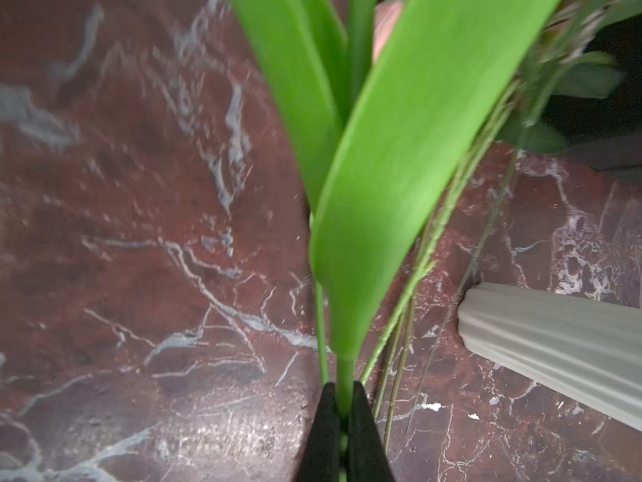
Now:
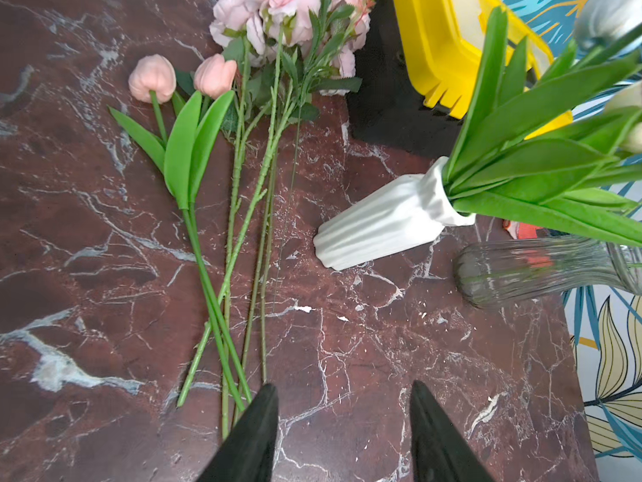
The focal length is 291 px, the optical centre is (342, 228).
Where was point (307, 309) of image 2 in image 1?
[436, 407]
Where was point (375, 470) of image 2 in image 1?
out of view
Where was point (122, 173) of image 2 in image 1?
[227, 210]
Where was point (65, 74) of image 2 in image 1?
[152, 24]
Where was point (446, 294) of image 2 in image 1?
hidden
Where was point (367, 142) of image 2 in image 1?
[549, 154]
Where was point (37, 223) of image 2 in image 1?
[108, 299]
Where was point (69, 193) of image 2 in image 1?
[153, 246]
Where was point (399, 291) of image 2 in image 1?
hidden
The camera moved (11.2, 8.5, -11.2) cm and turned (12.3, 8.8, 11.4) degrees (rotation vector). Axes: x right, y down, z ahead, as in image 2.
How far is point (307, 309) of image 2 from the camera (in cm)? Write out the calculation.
Match in image 1: (436, 407)
Lens distortion: small, but non-square pixels can throw off triangulation
Depth by eye ≈ 32.8 cm
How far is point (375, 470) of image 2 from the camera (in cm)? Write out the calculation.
Match in image 1: out of view, so can't triangulate
Depth by eye ≈ 32.5 cm
